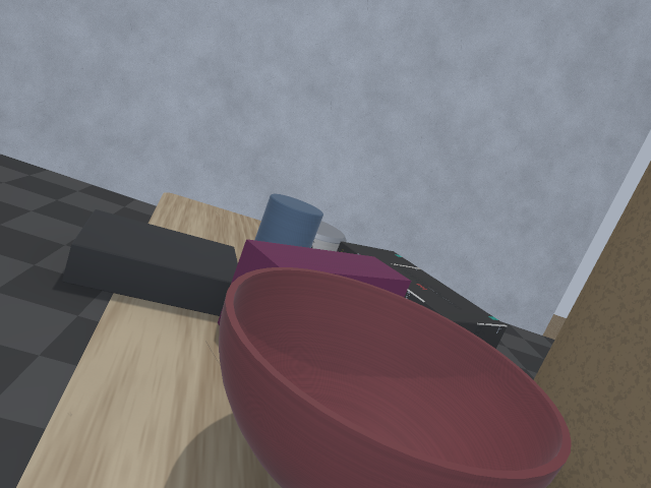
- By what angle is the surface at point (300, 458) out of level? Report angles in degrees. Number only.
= 70
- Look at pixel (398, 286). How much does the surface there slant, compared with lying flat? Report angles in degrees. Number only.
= 90
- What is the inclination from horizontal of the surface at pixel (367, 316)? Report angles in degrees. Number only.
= 75
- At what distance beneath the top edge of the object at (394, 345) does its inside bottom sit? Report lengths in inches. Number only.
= 2.6
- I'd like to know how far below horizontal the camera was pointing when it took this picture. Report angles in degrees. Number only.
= 14
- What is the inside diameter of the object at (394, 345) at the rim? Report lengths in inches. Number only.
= 5.8
